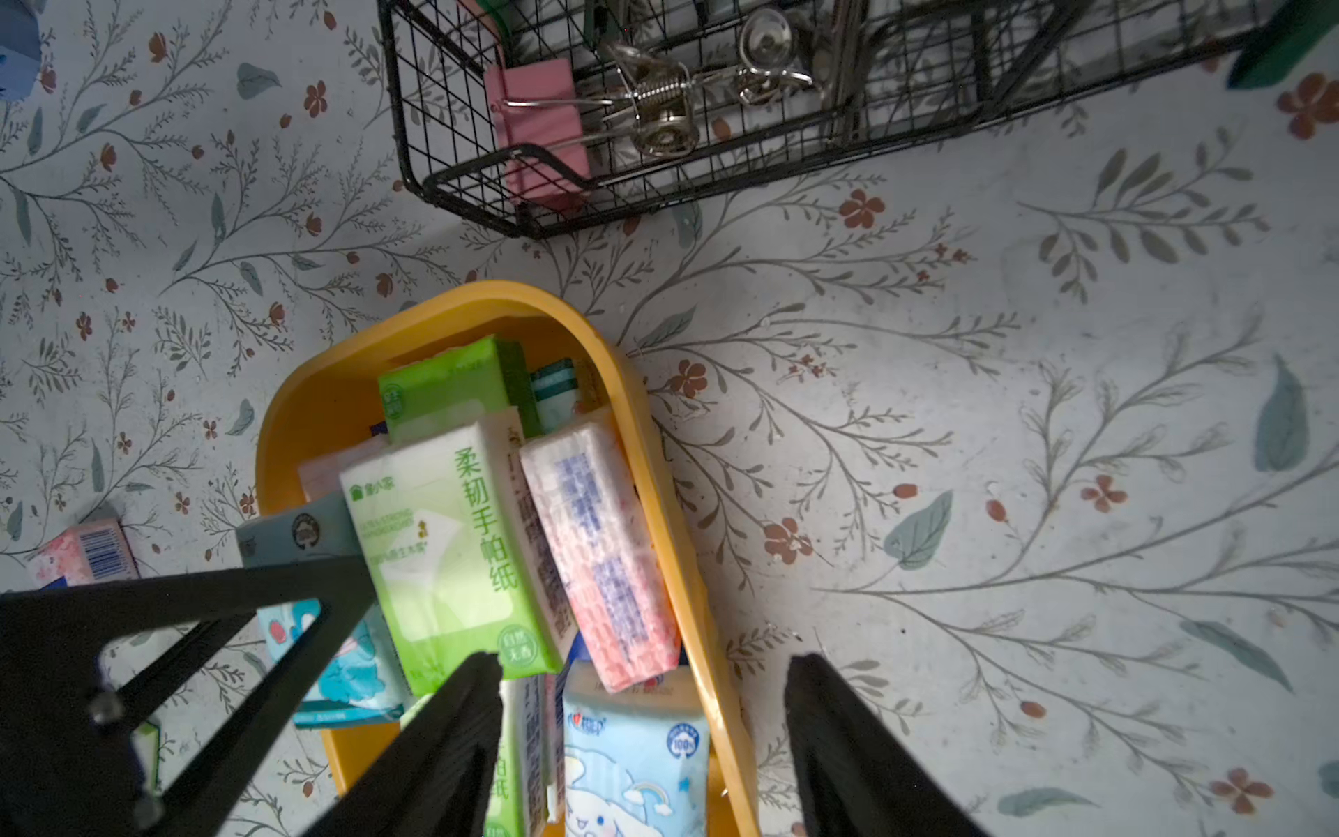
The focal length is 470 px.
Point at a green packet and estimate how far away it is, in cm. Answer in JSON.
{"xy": [467, 582], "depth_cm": 14.3}
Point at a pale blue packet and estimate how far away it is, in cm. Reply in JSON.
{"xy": [639, 736], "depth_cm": 16.1}
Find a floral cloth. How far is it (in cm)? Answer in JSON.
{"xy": [987, 356], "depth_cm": 17.8}
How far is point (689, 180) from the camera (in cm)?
20.0
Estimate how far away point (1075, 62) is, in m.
0.162
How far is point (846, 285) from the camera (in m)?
0.190
